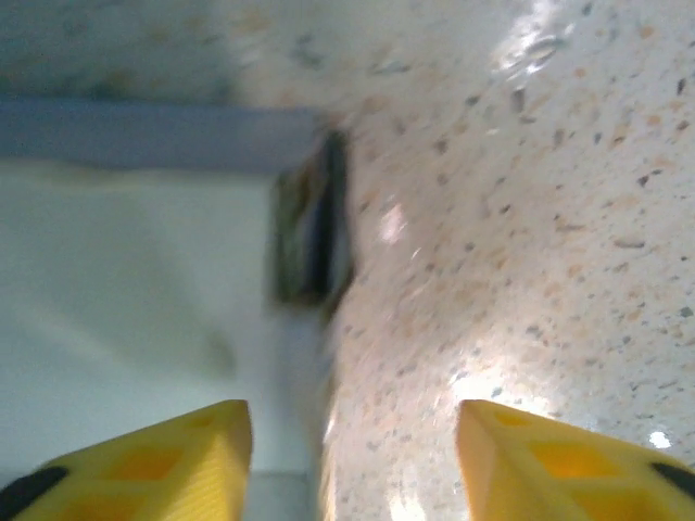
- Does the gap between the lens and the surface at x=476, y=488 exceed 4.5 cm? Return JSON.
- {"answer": true}
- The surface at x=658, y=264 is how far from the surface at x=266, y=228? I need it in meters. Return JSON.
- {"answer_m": 0.077}
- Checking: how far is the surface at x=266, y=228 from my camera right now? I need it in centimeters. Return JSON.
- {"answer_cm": 7.4}
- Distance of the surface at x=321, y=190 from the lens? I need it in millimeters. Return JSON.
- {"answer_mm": 70}
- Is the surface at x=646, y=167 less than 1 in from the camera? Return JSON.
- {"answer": false}
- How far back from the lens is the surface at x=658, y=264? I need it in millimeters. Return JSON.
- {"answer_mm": 84}
